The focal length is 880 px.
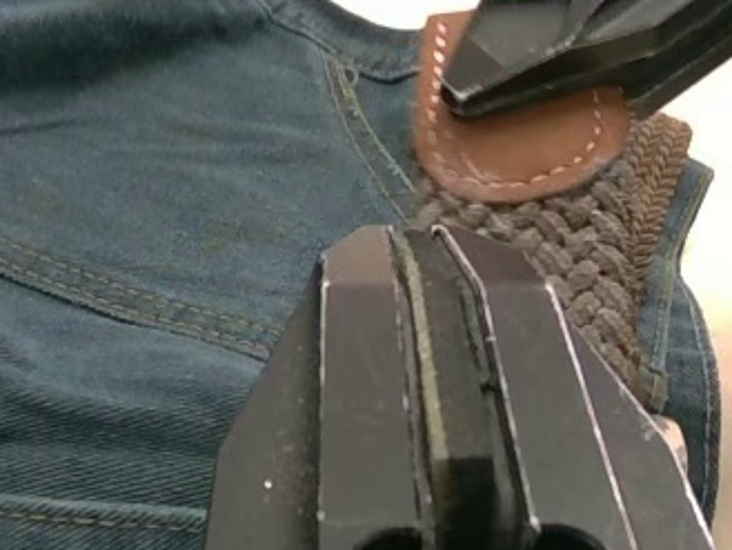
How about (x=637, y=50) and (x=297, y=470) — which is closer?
(x=297, y=470)

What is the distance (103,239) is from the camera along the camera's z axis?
0.26 m

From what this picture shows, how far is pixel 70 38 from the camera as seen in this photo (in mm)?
293

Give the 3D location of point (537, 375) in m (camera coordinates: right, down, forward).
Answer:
(0.013, 0.007, 0.066)

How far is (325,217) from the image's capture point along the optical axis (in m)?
0.28

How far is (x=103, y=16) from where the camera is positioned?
0.983ft

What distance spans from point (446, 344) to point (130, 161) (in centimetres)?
23.3

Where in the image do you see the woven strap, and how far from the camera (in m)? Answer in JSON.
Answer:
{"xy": [592, 239], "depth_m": 0.120}

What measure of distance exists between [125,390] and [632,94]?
0.15 metres

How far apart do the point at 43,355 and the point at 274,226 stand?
3.18 inches

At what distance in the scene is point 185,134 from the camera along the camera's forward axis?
29.7cm

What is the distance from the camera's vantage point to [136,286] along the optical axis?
25.4cm

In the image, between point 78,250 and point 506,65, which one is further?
point 78,250

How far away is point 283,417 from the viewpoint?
0.213 ft

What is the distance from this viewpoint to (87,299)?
9.70 inches

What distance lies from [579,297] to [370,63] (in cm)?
23.7

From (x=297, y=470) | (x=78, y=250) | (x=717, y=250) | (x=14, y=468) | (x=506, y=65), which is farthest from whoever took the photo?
(x=717, y=250)

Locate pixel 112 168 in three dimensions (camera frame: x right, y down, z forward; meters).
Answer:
(-0.081, -0.034, 0.280)
